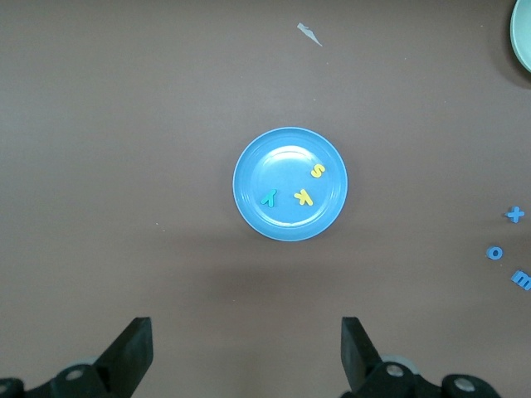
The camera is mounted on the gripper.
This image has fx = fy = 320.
**The blue plate at (x=290, y=182) sideways from the fingers: how far (centimeters)?**
5.0 cm right

